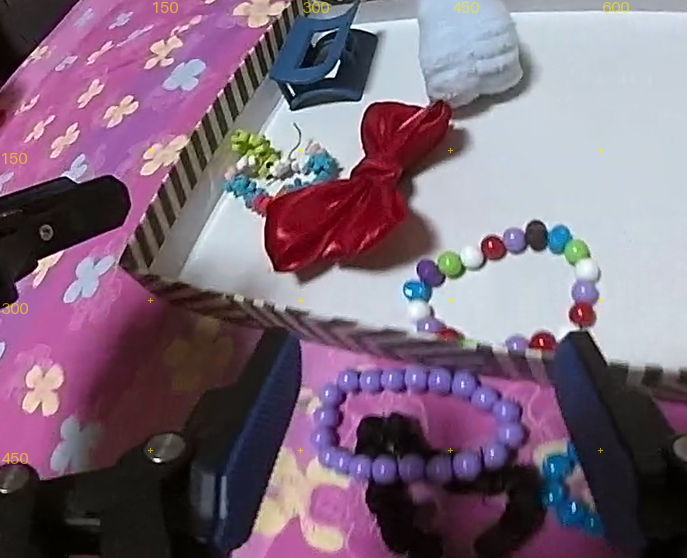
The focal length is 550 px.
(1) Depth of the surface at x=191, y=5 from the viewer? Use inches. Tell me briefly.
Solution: Maybe 20 in.
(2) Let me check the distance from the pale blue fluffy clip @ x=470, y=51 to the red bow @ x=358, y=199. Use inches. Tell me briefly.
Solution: approx 3 in
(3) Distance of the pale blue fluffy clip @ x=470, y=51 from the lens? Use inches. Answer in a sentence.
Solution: That's 9 in.
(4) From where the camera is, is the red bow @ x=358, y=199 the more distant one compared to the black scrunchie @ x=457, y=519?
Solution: Yes.
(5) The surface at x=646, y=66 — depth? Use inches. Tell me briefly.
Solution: Depth: 9 in.
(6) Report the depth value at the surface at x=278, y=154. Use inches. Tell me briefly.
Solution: Roughly 12 in from the viewpoint.
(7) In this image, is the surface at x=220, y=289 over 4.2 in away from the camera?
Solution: Yes.
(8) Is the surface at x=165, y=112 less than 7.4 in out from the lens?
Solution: No.
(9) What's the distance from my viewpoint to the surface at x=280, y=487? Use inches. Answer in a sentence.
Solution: The camera is 8 in from the surface at x=280, y=487.
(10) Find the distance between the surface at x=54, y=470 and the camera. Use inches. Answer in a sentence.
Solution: Its depth is about 10 in.
